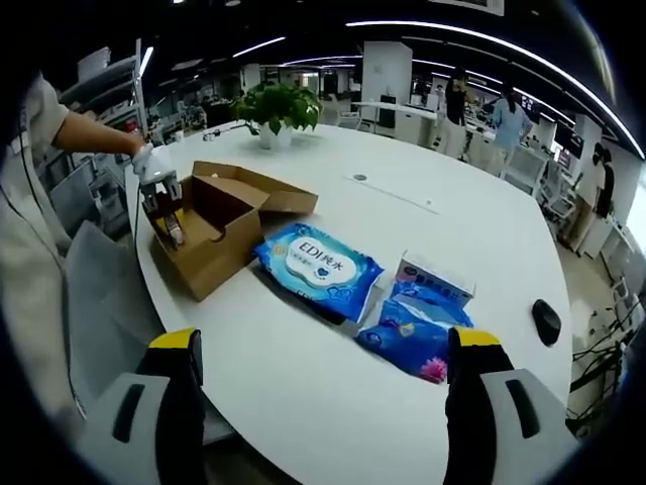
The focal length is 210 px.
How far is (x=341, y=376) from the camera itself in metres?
0.22

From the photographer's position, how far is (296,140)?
93.2 cm

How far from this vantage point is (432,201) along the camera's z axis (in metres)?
0.52

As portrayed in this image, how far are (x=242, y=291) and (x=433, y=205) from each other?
48.5cm

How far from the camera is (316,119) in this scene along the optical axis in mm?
768

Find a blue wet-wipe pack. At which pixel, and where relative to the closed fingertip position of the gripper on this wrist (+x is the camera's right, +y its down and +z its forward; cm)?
(318, 268), offset (-2.0, -1.4, 17.2)

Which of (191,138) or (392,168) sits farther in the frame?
(191,138)

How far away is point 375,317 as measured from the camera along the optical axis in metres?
0.28

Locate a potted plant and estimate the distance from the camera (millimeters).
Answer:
(278, 106), 671 millimeters

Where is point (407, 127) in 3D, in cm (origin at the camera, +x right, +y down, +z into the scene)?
(122.3, -163.5, 266.6)

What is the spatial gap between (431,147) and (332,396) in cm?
342.8

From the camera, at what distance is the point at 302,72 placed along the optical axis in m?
4.79

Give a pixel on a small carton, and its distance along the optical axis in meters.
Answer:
(434, 278), 0.254 meters

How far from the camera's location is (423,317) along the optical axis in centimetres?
21.1

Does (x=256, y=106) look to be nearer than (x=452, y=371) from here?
No

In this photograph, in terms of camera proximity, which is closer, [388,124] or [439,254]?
[439,254]

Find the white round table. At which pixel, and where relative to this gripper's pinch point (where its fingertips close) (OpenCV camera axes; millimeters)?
(434, 173), offset (385, -291, 541)

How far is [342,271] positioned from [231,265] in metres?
0.18

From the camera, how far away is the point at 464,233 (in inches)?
16.38

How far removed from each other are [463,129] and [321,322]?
278.1 centimetres

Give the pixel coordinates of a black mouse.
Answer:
[546, 321]

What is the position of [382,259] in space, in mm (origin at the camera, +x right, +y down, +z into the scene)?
(101, 36, 362)
